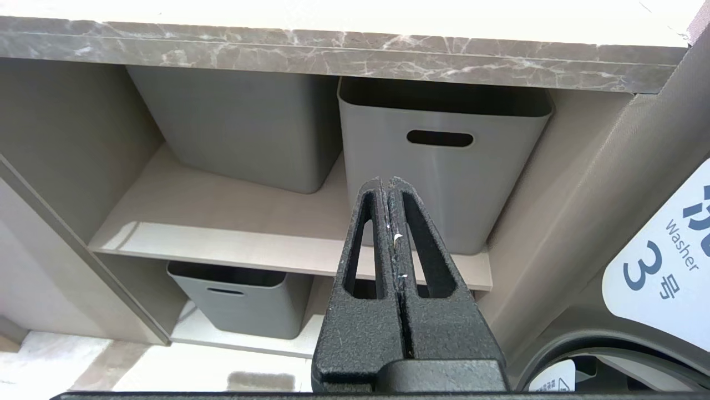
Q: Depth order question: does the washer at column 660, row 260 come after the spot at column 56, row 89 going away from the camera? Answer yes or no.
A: no
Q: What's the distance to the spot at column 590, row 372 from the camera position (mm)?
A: 322 mm
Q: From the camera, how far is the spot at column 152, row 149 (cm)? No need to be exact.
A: 82 cm
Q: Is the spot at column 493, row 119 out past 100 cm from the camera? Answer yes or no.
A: no
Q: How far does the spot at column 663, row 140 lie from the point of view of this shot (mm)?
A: 304 mm
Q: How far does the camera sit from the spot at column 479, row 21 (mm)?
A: 281 mm
